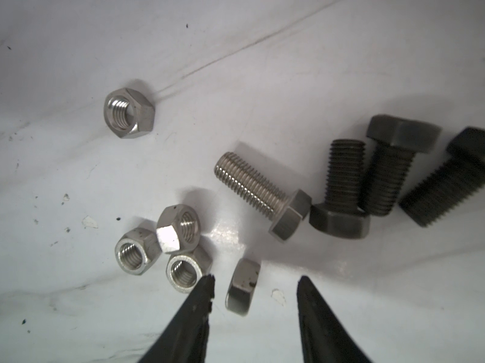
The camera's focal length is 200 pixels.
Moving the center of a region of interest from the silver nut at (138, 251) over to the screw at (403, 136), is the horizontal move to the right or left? Right
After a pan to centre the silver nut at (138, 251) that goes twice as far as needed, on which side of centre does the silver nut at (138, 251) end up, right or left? Right
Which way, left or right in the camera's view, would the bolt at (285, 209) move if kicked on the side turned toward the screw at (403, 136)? Left
